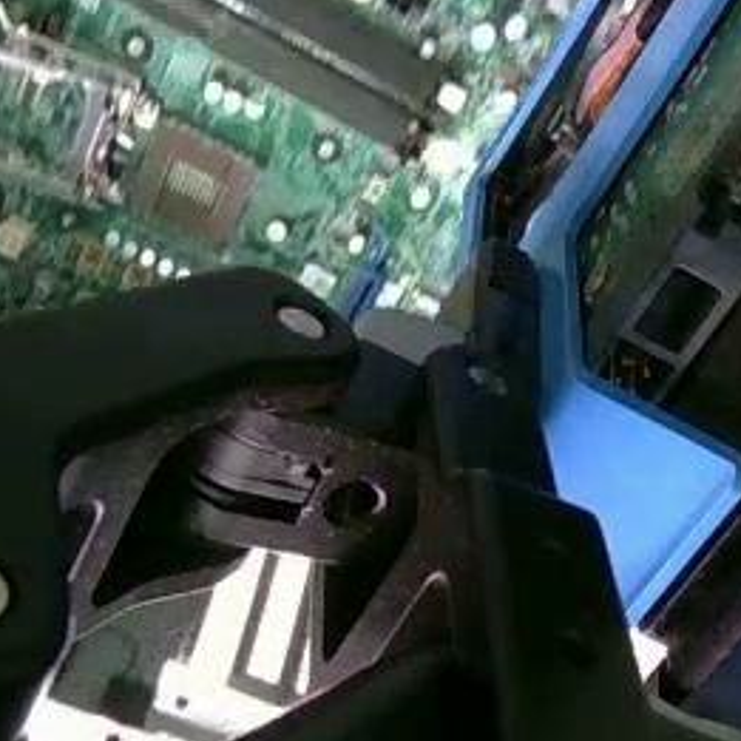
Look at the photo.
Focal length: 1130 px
**With the gripper opened to 20 mm, will the small square chip fit between the fingers? (yes/no)**
No

